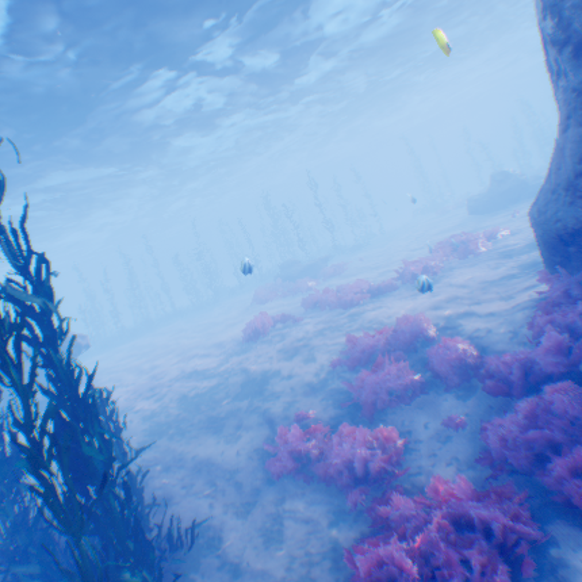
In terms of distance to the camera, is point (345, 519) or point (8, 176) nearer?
point (345, 519)

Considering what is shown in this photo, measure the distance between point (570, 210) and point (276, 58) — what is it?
1933 centimetres

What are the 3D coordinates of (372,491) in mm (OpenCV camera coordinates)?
(1371, 3436, 8239)

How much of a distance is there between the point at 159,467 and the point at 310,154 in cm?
5542

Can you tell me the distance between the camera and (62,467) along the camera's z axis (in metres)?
5.86

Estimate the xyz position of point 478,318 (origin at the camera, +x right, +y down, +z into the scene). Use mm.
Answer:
(4332, 565, 10791)

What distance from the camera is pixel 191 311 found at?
39.0 m

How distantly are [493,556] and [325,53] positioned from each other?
25.6 m

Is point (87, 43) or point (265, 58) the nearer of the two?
point (87, 43)

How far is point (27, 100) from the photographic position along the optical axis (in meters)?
16.6

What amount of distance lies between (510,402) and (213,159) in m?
36.4

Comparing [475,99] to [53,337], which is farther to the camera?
[475,99]

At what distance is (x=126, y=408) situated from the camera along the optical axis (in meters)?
14.6

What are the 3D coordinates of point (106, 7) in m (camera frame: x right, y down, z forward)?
(-6.18, -9.48, 12.91)

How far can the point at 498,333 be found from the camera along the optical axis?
9.88 meters

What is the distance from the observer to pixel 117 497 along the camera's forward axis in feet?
22.7

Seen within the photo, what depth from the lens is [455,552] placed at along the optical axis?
6114mm

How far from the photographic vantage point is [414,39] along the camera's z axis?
2888cm

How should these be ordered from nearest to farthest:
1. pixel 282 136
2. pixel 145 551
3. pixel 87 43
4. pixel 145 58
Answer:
pixel 145 551
pixel 87 43
pixel 145 58
pixel 282 136

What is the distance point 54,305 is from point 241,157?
4048 centimetres

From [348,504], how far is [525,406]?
3328mm

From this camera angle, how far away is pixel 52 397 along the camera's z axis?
19.0 ft

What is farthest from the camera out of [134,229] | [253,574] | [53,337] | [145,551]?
[134,229]
